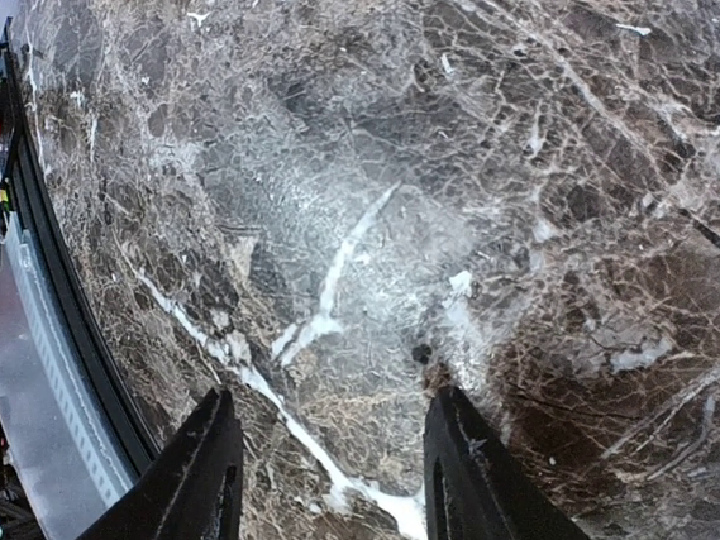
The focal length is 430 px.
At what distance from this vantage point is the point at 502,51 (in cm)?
9.6

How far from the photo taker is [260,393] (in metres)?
0.15

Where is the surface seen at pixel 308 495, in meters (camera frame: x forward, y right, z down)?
(0.142, -0.018, 0.082)

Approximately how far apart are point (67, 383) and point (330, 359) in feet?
0.80

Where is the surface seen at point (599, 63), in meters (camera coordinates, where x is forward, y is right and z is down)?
(0.084, 0.057, -0.048)

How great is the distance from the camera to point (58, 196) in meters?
0.25

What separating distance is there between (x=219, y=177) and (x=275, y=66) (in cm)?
4.6

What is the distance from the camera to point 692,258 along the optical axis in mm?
77

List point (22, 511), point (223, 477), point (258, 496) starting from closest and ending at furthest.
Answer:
point (223, 477) → point (258, 496) → point (22, 511)

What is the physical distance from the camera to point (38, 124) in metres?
0.28

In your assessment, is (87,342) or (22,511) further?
(22,511)

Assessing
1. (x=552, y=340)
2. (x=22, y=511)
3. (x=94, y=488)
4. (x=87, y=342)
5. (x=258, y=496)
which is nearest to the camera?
(x=552, y=340)

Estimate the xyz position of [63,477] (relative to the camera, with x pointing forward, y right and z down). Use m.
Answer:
(0.305, -0.270, 0.196)

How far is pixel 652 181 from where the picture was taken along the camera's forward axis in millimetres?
81

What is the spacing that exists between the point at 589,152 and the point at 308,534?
0.16 m

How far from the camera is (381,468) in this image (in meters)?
0.12

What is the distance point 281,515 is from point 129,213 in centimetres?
15.6

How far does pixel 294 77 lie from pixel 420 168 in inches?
2.19

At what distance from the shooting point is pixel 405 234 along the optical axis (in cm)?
11.5

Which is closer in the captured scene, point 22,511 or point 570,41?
point 570,41

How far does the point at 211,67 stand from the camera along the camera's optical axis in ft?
0.50

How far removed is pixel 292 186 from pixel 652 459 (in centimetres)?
12.9

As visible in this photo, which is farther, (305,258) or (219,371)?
(219,371)
